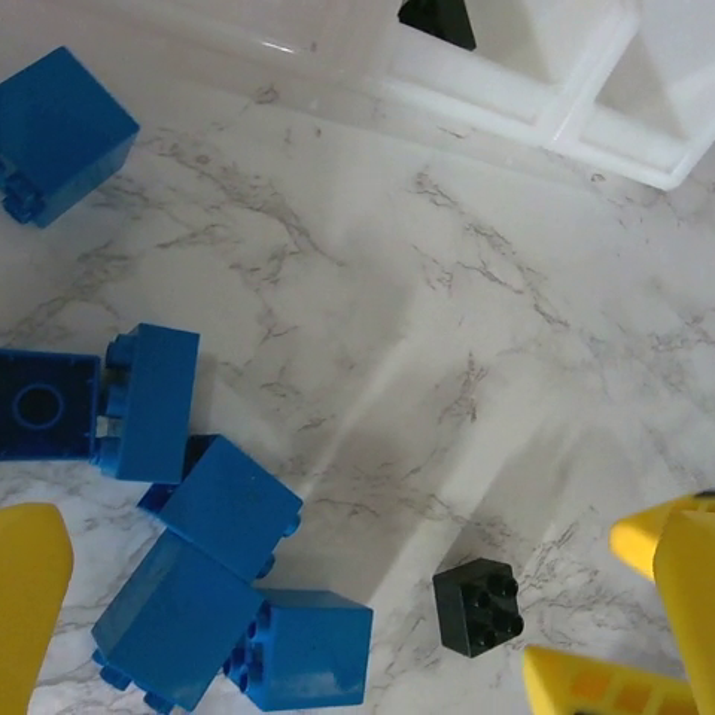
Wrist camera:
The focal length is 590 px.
1. I need to point straight at the blue lego at (45, 134). How much left/right, how much up/down?
A. 9 centimeters to the left and 5 centimeters up B. 9 centimeters to the left and 5 centimeters down C. 9 centimeters to the right and 5 centimeters up D. 9 centimeters to the right and 5 centimeters down
A.
2. The blue brick at (35, 413), left of the hand or right of it?
A. right B. left
B.
3. Moving forward 21 centimeters along where it's aimed, does the hand stay short of the blue lego at (45, 134)?
A. Yes B. No
B.
4. The blue brick at (35, 413) — how far ahead of the fingertips along the approach axis?
A. 13 centimeters B. 7 centimeters C. 3 centimeters D. 26 centimeters
B.
